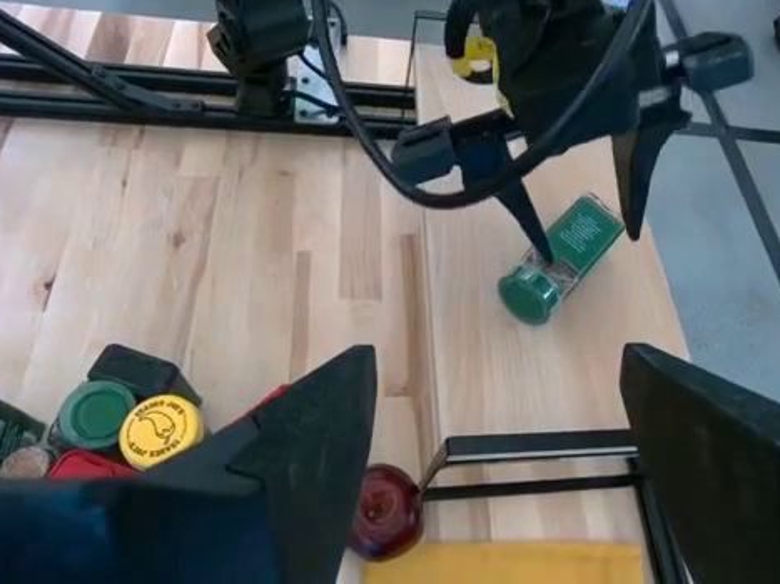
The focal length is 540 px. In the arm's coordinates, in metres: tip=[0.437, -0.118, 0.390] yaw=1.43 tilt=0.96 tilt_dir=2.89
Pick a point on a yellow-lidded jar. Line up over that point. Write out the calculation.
Yellow-lidded jar: pixel (161, 431)
Spot straight below the gripper: (389, 565)
Offset right in the image ~ -0.159 m
Offset up in the image ~ 0.068 m
Image right, in the arm's axes = (cos(yaw), sin(yaw)) = (cos(1.43), sin(1.43)) = (0.140, 0.990)
Image up, in the arm's axes = (-sin(yaw), cos(yaw)) = (-0.990, 0.140)
Move = offset right * image right + offset up * image up = -0.159 * (0.140, 0.990) + 0.068 * (-0.990, 0.140) = (-0.090, -0.148) m
Goal = tip + move = (0.437, -0.118) + (-0.090, -0.148) = (0.347, -0.266) m
Length of the move = sqrt((-0.090)**2 + (-0.148)**2) = 0.173 m
Lined up already (within 0.02 m)? 0.173 >= 0.02, so no
